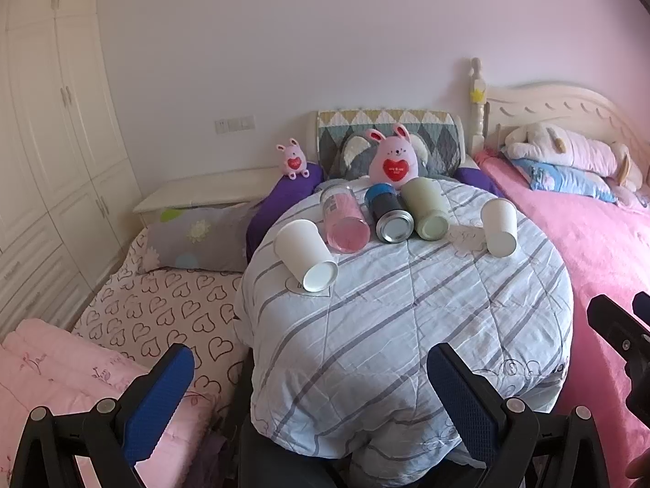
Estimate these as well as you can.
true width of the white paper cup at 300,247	60 mm
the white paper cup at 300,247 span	104 mm
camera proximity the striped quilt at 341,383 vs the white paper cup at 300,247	the striped quilt
